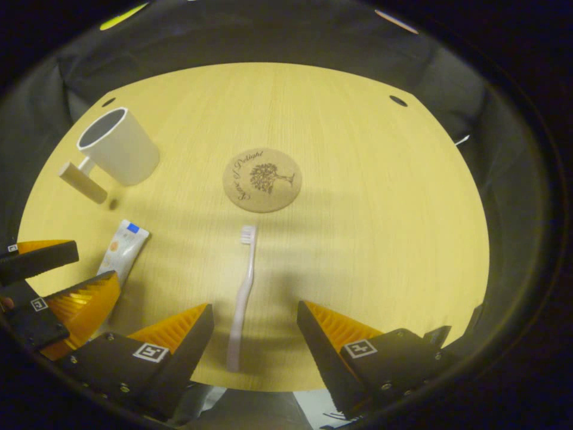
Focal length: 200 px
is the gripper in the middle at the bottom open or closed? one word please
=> open
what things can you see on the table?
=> there's a white mug with a wooden-looking handle, a round coaster with a tree on it, a toothbrush and a white tube.
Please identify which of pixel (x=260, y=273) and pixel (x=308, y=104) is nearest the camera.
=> Pixel (x=260, y=273) sits closer.
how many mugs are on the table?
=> just one
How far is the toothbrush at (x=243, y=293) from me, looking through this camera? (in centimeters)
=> Estimated at 17.3 centimeters.
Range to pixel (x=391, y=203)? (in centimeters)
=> It's about 23.1 centimeters away.
